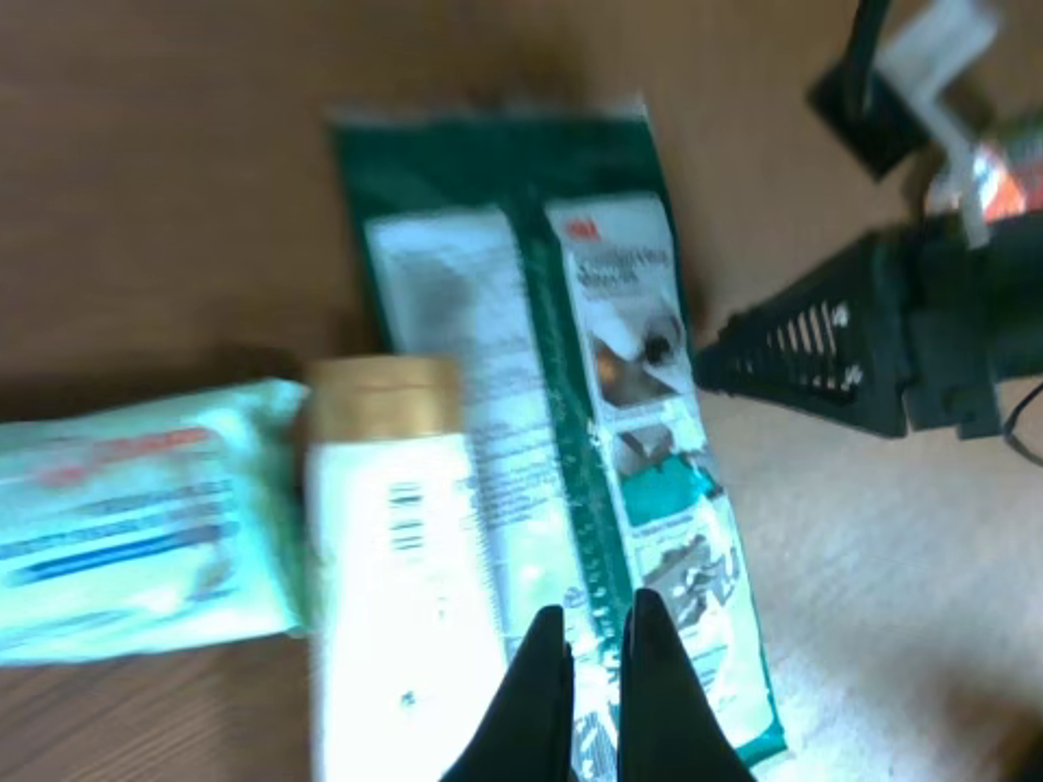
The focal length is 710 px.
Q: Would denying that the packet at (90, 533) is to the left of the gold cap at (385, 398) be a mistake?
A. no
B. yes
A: B. yes
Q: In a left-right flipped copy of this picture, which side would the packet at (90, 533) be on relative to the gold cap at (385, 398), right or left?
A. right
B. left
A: A. right
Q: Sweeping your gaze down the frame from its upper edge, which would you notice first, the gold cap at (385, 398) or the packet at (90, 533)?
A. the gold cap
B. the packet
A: A. the gold cap
